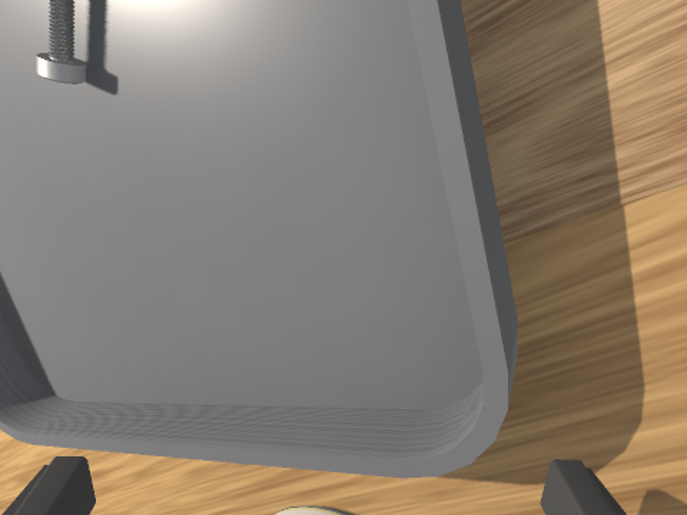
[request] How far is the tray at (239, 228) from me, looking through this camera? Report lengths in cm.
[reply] approximately 17.3 cm
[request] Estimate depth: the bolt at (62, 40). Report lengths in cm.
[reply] approximately 16.6 cm
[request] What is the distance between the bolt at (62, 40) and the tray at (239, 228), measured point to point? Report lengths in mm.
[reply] approximately 87 mm
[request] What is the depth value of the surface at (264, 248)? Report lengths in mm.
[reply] approximately 172 mm
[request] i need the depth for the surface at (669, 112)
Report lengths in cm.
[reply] approximately 11.6 cm
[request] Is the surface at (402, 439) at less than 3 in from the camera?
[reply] no
